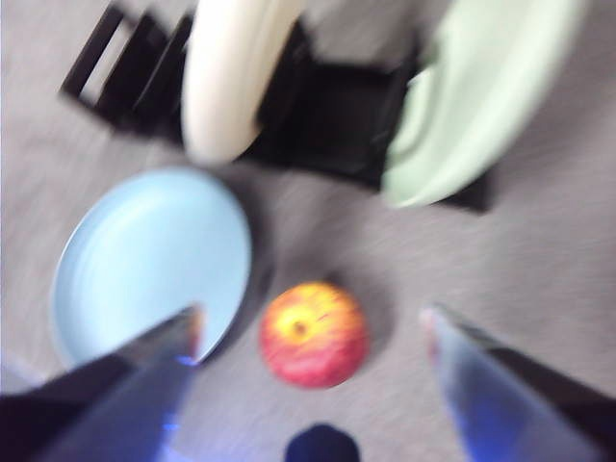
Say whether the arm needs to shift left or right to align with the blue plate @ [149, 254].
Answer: I'm going with left.
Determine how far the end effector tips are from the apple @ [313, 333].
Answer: 14.9 centimeters away.
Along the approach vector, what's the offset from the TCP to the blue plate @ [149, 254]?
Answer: Looks like 25.9 centimeters.
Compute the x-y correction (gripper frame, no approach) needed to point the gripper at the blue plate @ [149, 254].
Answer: The gripper should go 15.6 centimeters left and 9.8 centimeters down.
